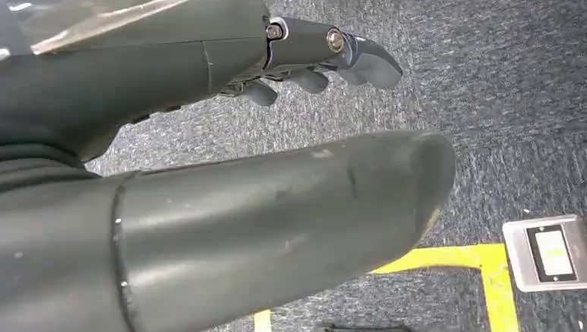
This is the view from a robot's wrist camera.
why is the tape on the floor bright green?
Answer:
it's actually yellow, not green.
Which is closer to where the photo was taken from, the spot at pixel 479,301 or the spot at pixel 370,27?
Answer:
The spot at pixel 479,301.
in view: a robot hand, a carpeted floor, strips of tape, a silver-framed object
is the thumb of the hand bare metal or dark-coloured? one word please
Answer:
dark
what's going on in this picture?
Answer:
a dark robotic hand is held over a grey speckled carpet with yellow tape on it and a small silver-framed object off to the right.
